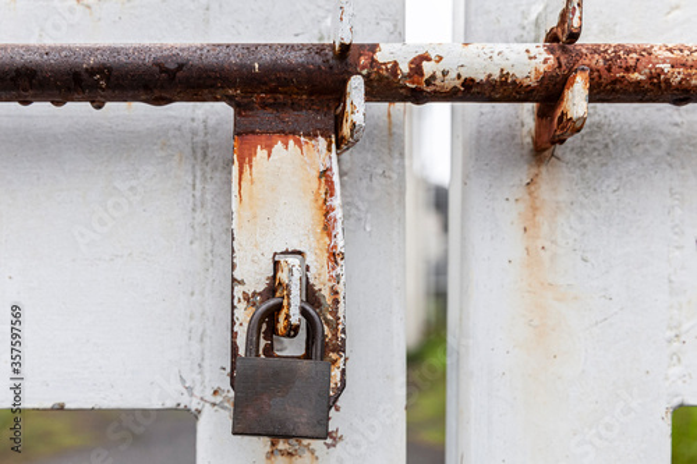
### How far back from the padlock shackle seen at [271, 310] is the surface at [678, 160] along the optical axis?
About 0.066 metres

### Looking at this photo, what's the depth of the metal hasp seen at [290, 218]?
About 0.408 metres

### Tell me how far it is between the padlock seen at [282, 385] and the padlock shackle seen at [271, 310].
About 0.039 metres

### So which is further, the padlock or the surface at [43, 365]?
The surface at [43, 365]

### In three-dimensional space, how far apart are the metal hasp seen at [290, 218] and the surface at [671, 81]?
About 0.216 metres

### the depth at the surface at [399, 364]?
About 0.450 metres

